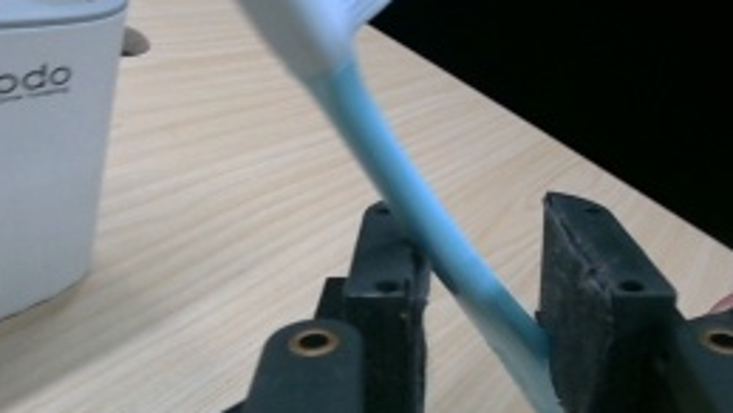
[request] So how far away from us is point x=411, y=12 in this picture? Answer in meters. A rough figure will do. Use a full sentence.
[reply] Point x=411, y=12 lies at roughly 1.19 meters from the camera.
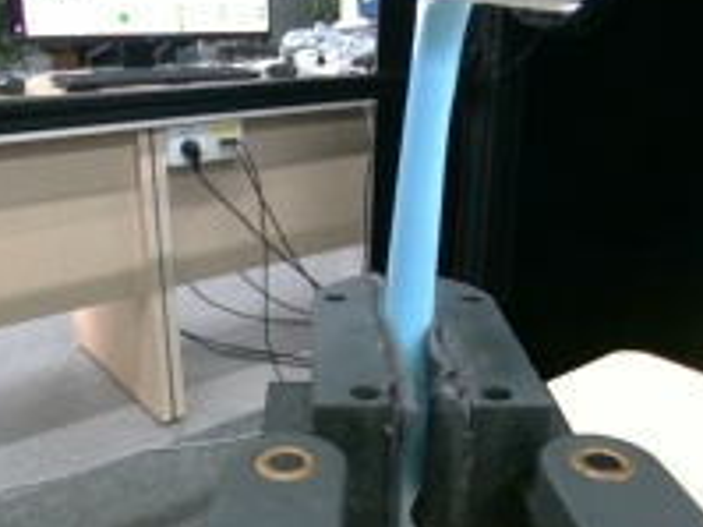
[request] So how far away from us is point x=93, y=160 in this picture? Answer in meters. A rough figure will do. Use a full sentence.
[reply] Point x=93, y=160 lies at roughly 1.49 meters from the camera.
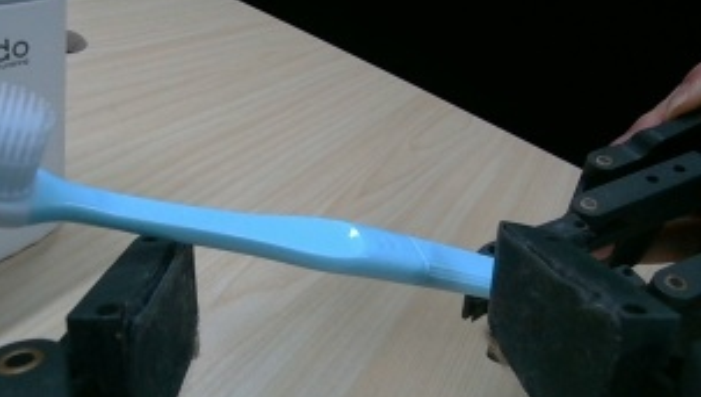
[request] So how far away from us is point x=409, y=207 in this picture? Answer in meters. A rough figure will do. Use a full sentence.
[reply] Point x=409, y=207 lies at roughly 0.34 meters from the camera.
